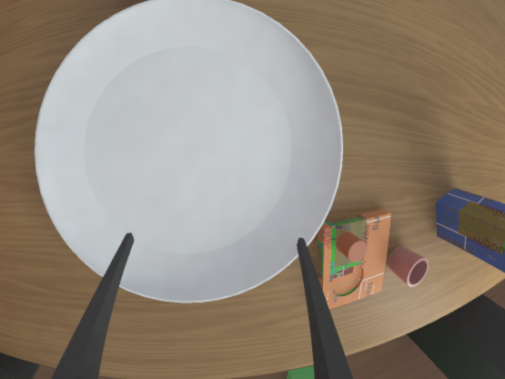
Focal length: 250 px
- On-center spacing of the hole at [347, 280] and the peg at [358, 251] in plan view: 4.4cm
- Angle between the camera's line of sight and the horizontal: 73°
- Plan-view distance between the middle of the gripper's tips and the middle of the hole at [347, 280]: 15.0cm
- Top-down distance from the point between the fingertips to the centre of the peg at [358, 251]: 12.2cm
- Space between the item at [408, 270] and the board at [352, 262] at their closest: 1.3cm
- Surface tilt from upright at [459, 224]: 0°
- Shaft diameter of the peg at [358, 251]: 1.9cm
